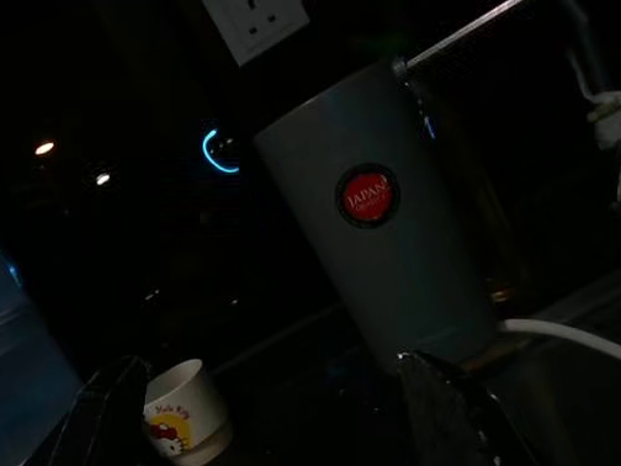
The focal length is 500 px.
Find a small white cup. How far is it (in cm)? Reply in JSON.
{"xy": [184, 413], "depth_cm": 47.1}
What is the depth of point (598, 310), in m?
0.430
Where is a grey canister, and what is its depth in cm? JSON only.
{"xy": [386, 233], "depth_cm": 38.7}
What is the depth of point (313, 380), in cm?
53.3
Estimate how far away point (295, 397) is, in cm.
51.9
